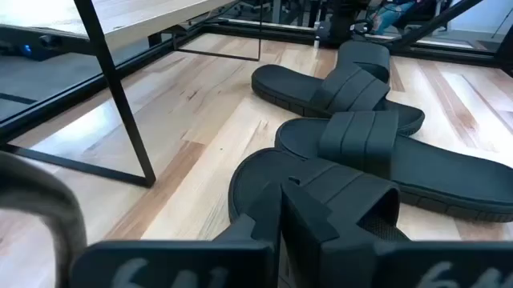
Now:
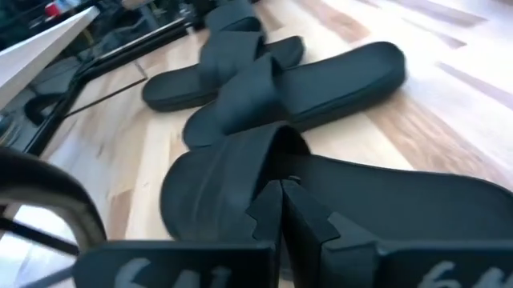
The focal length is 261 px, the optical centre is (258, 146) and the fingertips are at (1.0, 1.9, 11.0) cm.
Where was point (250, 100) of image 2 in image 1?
[364, 145]
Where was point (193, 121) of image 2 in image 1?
[291, 125]
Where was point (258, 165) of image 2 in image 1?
[362, 212]
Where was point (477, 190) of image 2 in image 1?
out of view
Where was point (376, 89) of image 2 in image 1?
[479, 207]
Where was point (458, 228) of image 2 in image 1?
out of view
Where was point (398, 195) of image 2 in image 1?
out of view
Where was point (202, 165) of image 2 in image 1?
[290, 170]
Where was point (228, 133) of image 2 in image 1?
[321, 156]
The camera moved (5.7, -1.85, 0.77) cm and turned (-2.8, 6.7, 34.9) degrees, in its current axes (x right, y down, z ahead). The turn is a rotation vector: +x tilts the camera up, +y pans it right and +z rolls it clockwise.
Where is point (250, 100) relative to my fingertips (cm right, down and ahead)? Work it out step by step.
In image 1: (364, 145)
Lens distortion: small
Without the rotation = (364, 145) rotated by (2.8, -6.7, -34.9) degrees = (310, 83)
Parallax in x = 310 - 250 = 60 px
Pixels from centre = 310 - 258 = 52 px
Depth = (focal length * move right - pixels from centre * move ahead) / parallax = (261 * 5.7 - 52 * 0.77) / 60 = (1487.7 - 40.04) / 60 = 1447.66 / 60 = 24.1 cm
Right of the camera = (x - centre x) * depth / focal length = (250 - 258) * 24.1 / 261 = -0.7 cm
Down from the camera = (y - centre y) * depth / focal length = (100 - 146) * 24.1 / 261 = -4.2 cm
Offset = (right, down, depth) - fingertips = (-0.7, -4.2, 24.1) - (1.0, 1.9, 11.0) = (-1.7, -6.1, 13.1) cm
Between the fingers? no
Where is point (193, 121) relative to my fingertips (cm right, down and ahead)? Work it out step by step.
In image 1: (291, 125)
Lens distortion: small
Without the rotation = (291, 125) rotated by (2.8, -6.7, -34.9) degrees = (241, 107)
Parallax in x = 241 - 193 = 48 px
Pixels from centre = 241 - 258 = -17 px
Depth = (focal length * move right - pixels from centre * move ahead) / parallax = (261 * 5.7 - (-17) * 0.77) / 48 = (1487.7 - (-13.09)) / 48 = 1500.79 / 48 = 31.3 cm
Right of the camera = (x - centre x) * depth / focal length = (193 - 258) * 31.3 / 261 = -7.8 cm
Down from the camera = (y - centre y) * depth / focal length = (121 - 146) * 31.3 / 261 = -3.0 cm
Offset = (right, down, depth) - fingertips = (-7.8, -3.0, 31.3) - (1.0, 1.9, 11.0) = (-8.8, -4.9, 20.3) cm
Between the fingers? no
